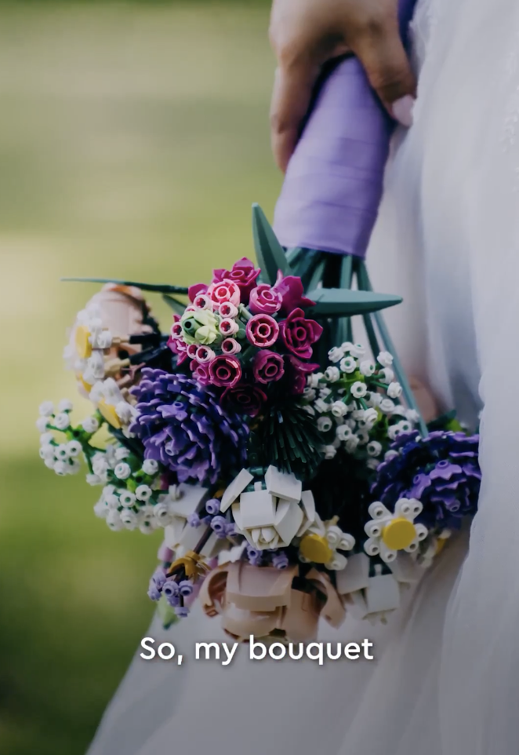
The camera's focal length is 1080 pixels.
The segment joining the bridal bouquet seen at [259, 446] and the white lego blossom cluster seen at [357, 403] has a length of 2.1 inches.
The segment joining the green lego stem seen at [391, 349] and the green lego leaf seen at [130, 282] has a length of 5.7 inches.
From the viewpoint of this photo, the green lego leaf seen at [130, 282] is 22.1 inches away.
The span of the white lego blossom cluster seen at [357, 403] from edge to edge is 2.4 inches.
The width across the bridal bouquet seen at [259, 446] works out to 8.3 inches.
